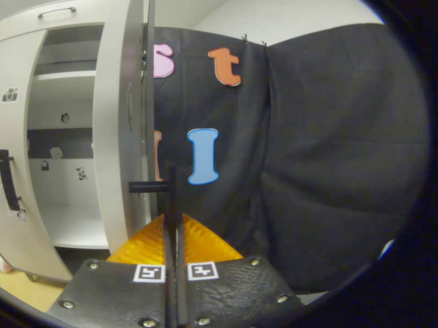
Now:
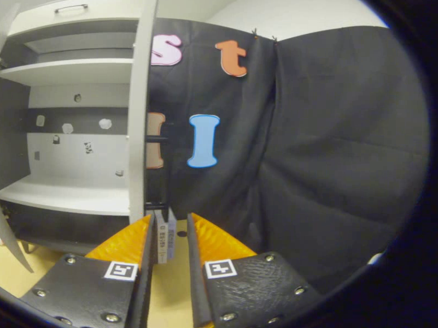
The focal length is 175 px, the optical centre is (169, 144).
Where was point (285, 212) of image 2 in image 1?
[292, 218]
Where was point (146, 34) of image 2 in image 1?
moved
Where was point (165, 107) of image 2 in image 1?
[160, 123]
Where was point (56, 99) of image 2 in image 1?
[41, 120]
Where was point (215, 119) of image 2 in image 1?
[213, 132]
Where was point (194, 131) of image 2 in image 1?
[193, 147]
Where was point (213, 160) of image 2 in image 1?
[214, 175]
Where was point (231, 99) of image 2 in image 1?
[228, 109]
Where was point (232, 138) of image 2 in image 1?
[232, 150]
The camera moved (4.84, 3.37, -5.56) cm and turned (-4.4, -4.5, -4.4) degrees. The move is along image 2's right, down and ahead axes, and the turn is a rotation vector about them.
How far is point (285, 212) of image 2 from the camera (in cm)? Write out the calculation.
Same point in image 1: (292, 218)
Lens distortion: too large to triangulate
Depth by eye: about 70.2 cm
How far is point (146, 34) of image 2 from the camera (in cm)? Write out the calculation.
Same point in image 1: it moved, so can't triangulate
Depth by eye: about 13.1 cm
